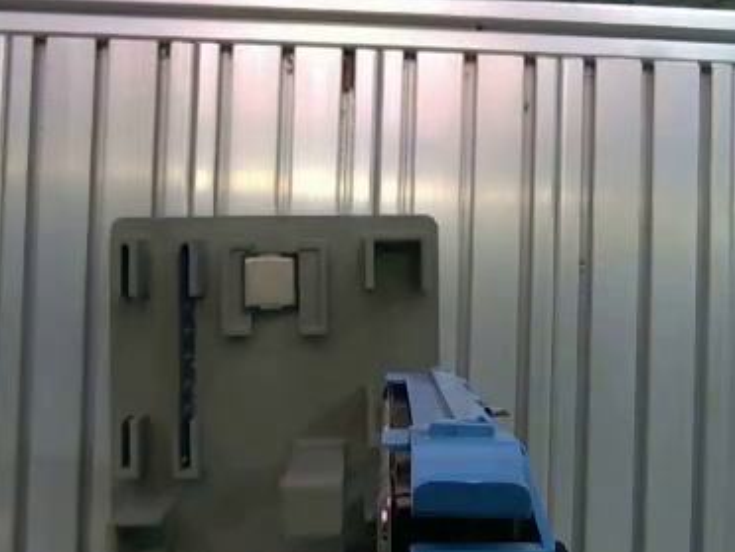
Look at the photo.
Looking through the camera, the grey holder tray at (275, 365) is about 500mm away.
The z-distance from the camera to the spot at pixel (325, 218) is 504mm.
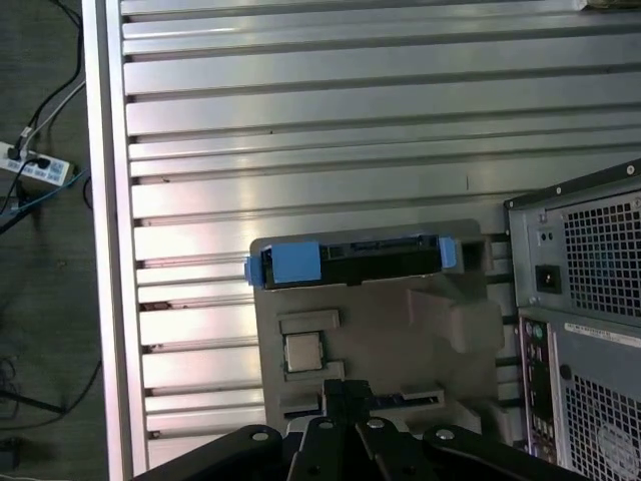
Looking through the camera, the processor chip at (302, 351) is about 357mm away.
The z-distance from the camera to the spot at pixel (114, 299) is 374mm.
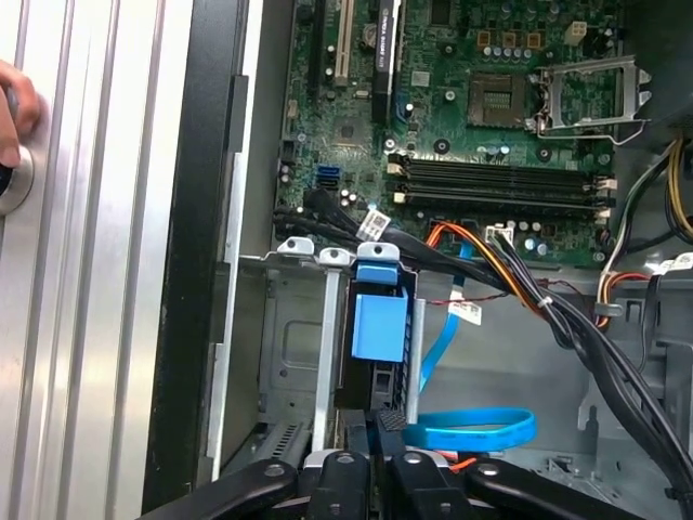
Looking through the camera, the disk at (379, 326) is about 175mm away.
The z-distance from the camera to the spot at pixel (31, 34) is 365mm.
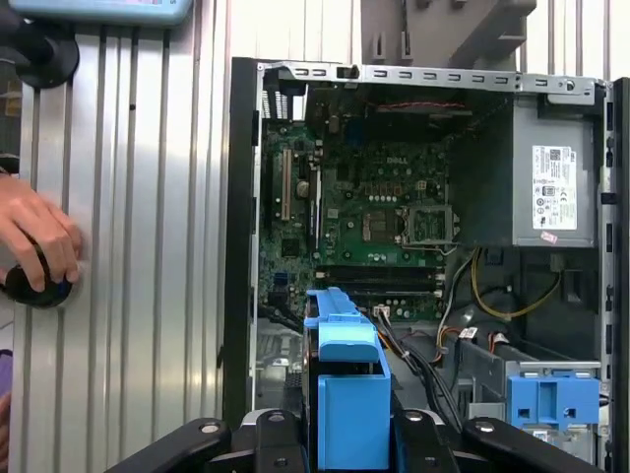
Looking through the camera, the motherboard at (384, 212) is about 492mm away.
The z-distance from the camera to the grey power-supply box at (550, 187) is 360mm.
